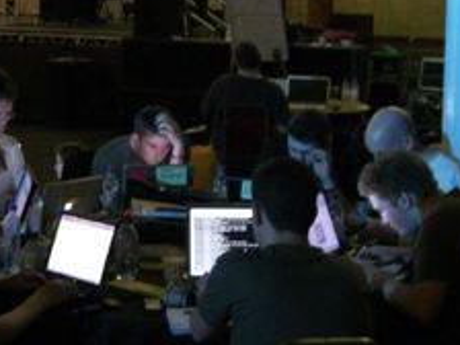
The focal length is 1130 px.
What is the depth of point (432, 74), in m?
9.970
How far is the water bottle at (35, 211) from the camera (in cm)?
442.7
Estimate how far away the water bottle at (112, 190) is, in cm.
483.4
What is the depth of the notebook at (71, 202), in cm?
439.0
